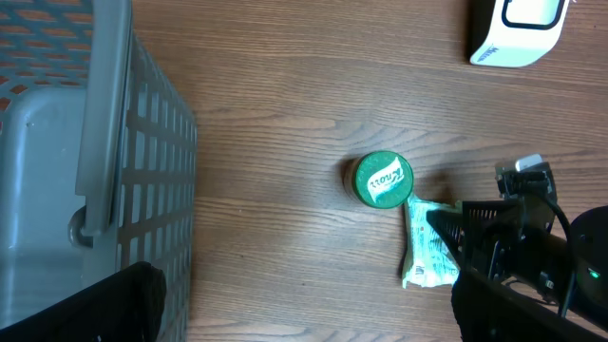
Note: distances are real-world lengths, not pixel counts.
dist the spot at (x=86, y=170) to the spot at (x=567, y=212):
55.8 centimeters
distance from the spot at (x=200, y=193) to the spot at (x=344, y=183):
19.5 centimeters
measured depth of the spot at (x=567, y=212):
43.2 centimeters
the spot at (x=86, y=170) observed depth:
14.8 centimeters
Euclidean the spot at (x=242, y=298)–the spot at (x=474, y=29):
48.6 centimeters
